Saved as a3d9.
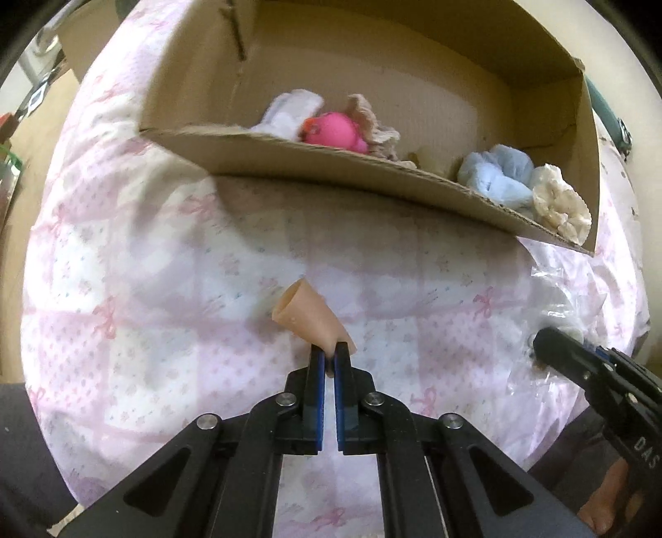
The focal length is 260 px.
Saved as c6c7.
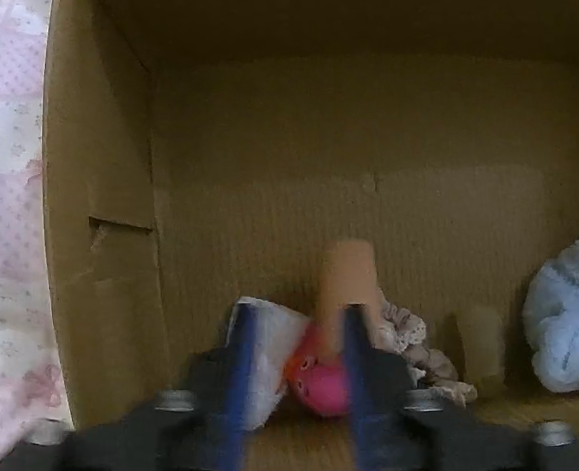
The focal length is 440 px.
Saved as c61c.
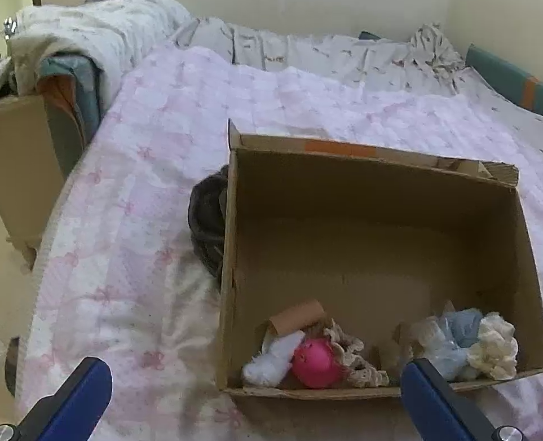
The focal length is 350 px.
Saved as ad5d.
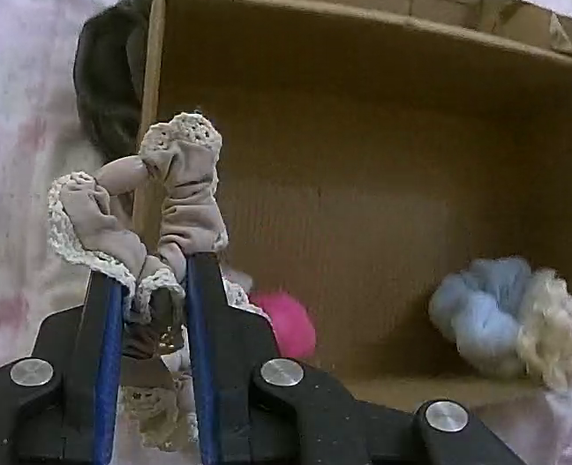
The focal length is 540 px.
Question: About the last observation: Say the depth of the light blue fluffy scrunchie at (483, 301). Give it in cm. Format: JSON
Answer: {"answer_cm": 30.1}

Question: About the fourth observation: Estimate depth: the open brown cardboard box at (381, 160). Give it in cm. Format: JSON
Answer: {"answer_cm": 35.9}

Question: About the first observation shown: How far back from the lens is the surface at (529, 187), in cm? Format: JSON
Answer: {"answer_cm": 14.2}

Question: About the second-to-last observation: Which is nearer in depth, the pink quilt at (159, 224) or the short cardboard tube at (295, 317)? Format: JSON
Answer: {"answer": "short cardboard tube"}

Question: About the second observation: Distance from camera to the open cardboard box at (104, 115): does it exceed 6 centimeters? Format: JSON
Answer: {"answer": true}

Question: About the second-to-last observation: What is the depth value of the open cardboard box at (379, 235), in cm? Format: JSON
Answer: {"answer_cm": 36.7}

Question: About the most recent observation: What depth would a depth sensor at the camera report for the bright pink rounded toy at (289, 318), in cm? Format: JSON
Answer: {"answer_cm": 30.3}

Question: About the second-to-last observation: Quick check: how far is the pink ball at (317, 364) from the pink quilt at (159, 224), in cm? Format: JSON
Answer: {"answer_cm": 26.3}

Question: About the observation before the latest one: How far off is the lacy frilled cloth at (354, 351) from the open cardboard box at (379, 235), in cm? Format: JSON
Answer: {"answer_cm": 13.4}

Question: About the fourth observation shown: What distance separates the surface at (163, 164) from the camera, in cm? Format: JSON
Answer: {"answer_cm": 12.6}

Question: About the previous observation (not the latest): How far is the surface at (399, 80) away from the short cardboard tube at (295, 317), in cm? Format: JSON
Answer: {"answer_cm": 115.8}

